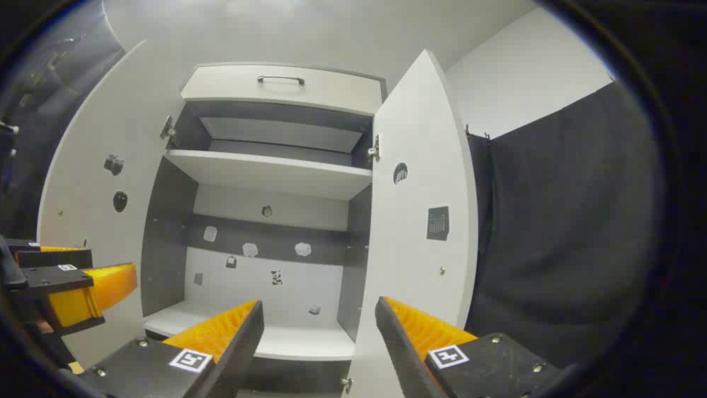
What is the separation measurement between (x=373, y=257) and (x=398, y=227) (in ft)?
0.341

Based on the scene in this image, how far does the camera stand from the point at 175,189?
45.7 centimetres

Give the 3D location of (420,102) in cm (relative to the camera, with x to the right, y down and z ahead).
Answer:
(10.6, -16.4, 30.3)

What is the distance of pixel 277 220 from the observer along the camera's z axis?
66.9 centimetres

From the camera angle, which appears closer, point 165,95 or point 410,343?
point 410,343

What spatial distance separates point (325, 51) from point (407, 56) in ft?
2.194

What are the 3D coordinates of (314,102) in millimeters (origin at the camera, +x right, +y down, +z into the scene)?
(-83, -257, 478)

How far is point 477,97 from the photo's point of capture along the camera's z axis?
1.308 m

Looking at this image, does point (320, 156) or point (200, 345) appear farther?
point (320, 156)

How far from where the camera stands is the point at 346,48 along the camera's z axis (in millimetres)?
1417

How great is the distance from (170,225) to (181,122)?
0.306m

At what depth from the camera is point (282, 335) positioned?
43.8 centimetres

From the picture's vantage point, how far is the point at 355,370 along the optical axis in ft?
1.061

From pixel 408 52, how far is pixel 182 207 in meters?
1.957

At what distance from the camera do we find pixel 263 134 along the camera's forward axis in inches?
24.81

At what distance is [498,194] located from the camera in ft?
3.293

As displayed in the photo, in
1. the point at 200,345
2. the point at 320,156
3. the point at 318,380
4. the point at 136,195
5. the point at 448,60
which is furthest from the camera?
the point at 448,60

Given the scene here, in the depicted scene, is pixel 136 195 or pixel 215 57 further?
pixel 215 57

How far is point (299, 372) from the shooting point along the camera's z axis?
461 millimetres

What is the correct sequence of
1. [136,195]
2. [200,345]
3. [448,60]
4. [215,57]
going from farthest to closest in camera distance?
[448,60] → [215,57] → [136,195] → [200,345]

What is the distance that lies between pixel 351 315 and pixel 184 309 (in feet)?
1.545

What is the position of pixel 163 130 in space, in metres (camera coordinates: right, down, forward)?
(-0.397, -0.177, 0.334)

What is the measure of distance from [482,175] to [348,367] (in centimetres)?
111.0
